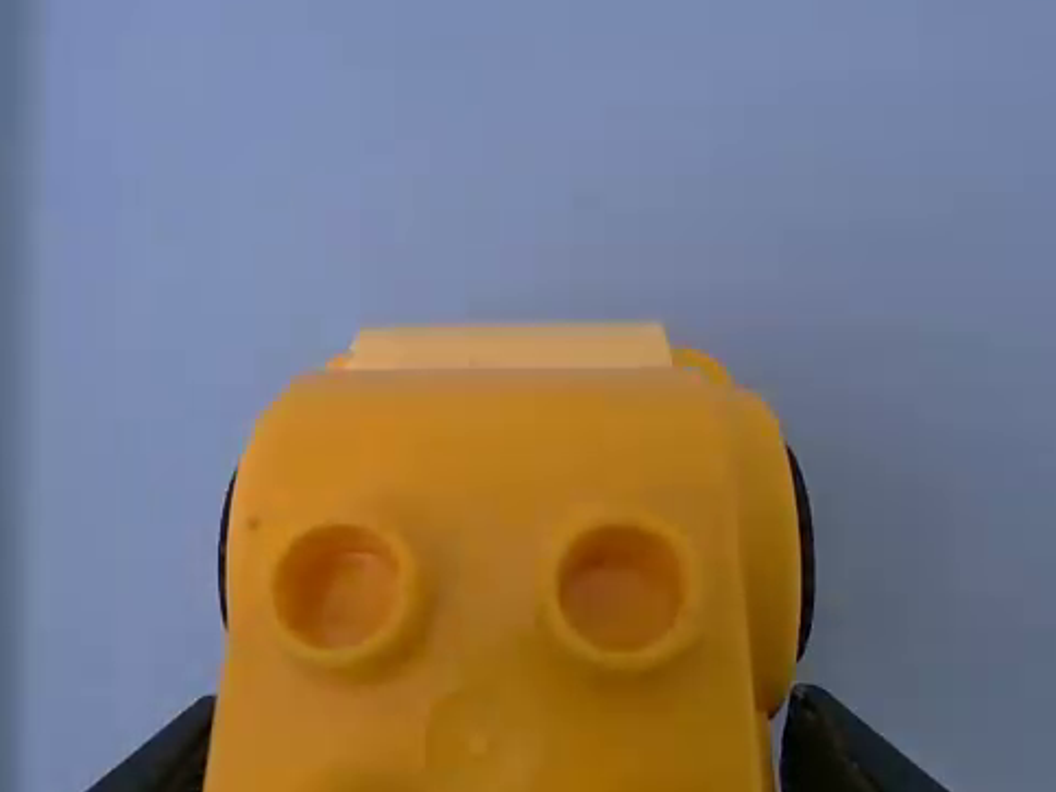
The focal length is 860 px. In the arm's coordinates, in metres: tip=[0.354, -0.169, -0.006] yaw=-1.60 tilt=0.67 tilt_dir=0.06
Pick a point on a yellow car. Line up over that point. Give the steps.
Yellow car: pixel (500, 550)
Spot straight below the gripper: (508, 742)
Gap right in the picture ≈ 0.003 m
Gap up in the picture ≈ 0.018 m
Picture right, in the arm's axes = (cos(yaw), sin(yaw)) = (cos(-1.60), sin(-1.60)) = (-0.029, -1.000)
Picture up, in the arm's axes = (-sin(yaw), cos(yaw)) = (1.000, -0.029)
Move = gap right · picture right + gap up · picture up = 0.003 · (-0.029, -1.000) + 0.018 · (1.000, -0.029) = (0.018, -0.004) m
Target = tip + move = (0.354, -0.169) + (0.018, -0.004) = (0.372, -0.173) m
Length of the move = √(0.018² + (-0.004)²) = 0.018 m
Lined up before moving (within 0.02 m)? 0.018 < 0.02, so yes
